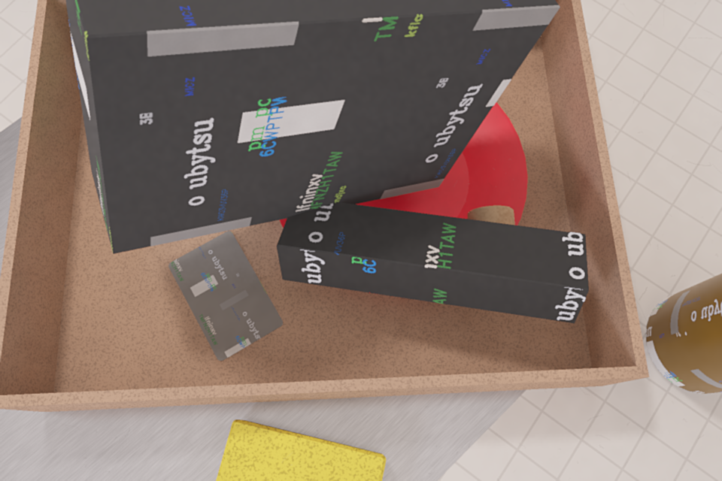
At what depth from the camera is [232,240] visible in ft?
1.55

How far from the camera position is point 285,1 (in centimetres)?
25.9

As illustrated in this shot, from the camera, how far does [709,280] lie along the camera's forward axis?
394mm

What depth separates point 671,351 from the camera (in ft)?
1.37

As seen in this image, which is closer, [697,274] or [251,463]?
[251,463]

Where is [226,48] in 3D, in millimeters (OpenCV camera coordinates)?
(-55, -79, 251)

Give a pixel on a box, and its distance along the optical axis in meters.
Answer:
(438, 259), 0.374 meters

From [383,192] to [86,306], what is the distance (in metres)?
0.24

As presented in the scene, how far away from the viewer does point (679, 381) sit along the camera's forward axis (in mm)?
430

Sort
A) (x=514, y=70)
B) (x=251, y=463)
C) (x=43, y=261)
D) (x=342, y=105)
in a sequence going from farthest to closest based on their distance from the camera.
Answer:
(x=43, y=261), (x=251, y=463), (x=514, y=70), (x=342, y=105)

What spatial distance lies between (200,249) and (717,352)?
35.6cm

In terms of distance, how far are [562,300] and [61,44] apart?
411 millimetres

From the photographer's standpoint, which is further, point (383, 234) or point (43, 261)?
point (43, 261)

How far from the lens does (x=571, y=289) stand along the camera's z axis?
36.1cm

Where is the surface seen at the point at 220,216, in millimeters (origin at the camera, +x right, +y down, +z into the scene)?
(-84, -15, 366)

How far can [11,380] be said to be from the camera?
0.39 meters

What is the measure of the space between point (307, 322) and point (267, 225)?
0.272 feet

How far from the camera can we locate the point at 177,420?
43.5 cm
